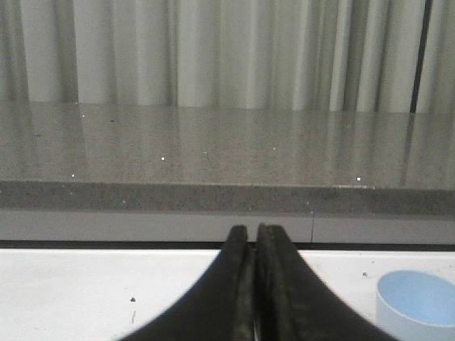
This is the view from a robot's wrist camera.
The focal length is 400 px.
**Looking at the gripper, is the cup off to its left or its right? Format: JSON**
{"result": "right"}

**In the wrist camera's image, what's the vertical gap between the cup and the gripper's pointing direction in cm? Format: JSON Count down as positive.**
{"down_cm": 17.8}

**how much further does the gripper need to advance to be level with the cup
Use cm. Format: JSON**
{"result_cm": 19.5}

